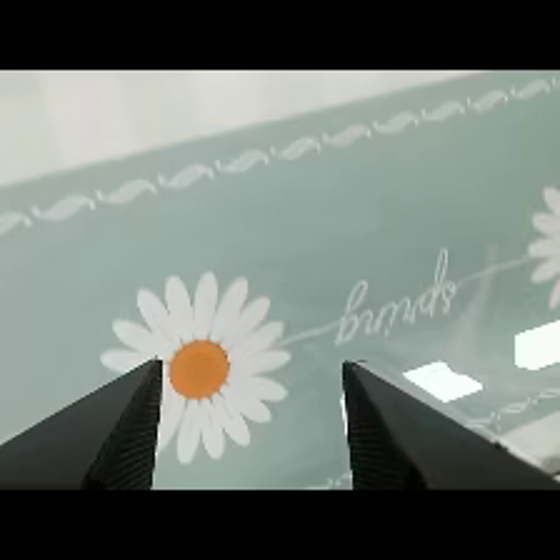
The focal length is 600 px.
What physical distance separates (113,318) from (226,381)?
81 mm

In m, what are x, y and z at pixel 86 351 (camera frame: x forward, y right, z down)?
(0.342, -0.100, 0.035)

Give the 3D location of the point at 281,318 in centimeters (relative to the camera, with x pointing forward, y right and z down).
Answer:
(37.9, 1.3, 1.8)

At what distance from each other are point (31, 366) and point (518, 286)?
33.5 centimetres

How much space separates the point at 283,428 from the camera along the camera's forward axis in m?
0.397

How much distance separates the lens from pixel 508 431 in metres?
0.463

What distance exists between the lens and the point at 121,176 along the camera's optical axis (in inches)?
12.89

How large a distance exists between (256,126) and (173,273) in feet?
0.320

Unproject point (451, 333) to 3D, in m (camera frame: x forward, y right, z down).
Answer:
(0.425, 0.135, 0.031)

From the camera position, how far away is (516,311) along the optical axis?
0.441m

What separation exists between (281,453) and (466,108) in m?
0.257

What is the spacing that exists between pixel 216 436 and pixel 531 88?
0.311 metres

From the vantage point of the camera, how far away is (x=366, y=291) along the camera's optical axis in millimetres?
395

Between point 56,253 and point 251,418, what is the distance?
0.522 feet

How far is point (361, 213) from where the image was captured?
381mm

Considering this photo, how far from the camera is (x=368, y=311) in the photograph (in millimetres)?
399

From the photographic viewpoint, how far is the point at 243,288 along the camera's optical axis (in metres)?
0.366

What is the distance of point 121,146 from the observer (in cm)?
32.4
